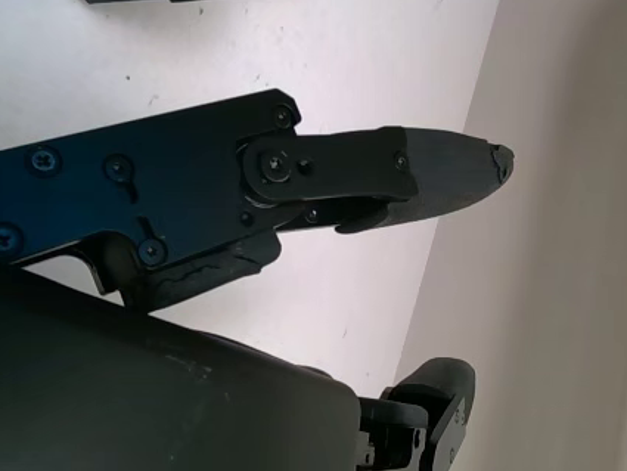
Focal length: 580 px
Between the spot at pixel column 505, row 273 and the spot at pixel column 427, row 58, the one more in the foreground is the spot at pixel column 427, row 58.
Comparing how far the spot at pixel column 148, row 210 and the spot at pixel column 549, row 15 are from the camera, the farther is the spot at pixel column 549, row 15.
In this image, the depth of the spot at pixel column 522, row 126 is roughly 78.1 centimeters.
